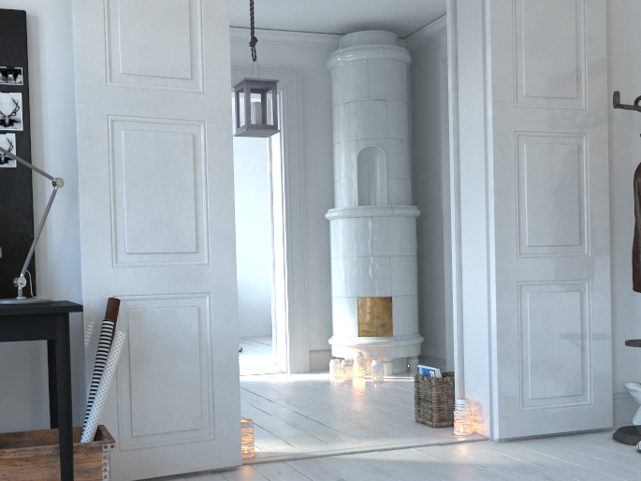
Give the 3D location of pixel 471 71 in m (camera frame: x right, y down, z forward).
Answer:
(0.74, -0.83, 4.21)

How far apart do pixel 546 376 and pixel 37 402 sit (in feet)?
7.81

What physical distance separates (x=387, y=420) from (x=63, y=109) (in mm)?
2435

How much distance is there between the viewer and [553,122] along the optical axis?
414 cm

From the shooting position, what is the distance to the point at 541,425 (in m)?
4.05

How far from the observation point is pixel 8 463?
266cm

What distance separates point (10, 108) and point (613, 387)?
3.20m

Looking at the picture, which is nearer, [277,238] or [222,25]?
[222,25]

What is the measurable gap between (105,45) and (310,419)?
2406 mm

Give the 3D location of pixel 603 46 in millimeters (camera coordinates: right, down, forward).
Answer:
(1393, -955, 4268)

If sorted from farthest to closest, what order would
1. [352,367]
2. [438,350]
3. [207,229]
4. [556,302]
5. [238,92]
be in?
[438,350], [352,367], [238,92], [556,302], [207,229]

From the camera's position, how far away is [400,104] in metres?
6.73

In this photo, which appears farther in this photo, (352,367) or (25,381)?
(352,367)

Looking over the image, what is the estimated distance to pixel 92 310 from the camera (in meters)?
3.21

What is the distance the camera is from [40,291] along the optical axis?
3301 mm

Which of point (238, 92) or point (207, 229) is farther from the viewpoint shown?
point (238, 92)

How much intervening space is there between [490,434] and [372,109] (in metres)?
3.28

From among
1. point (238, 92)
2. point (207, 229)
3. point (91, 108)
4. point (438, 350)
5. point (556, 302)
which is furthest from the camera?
point (438, 350)

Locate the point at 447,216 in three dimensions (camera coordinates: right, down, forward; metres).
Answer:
(1.01, -0.19, 6.70)

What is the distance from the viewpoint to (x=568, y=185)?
4.16 metres

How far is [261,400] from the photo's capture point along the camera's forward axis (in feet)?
17.8

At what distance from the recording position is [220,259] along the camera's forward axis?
11.5 feet

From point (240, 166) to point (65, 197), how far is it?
762 cm
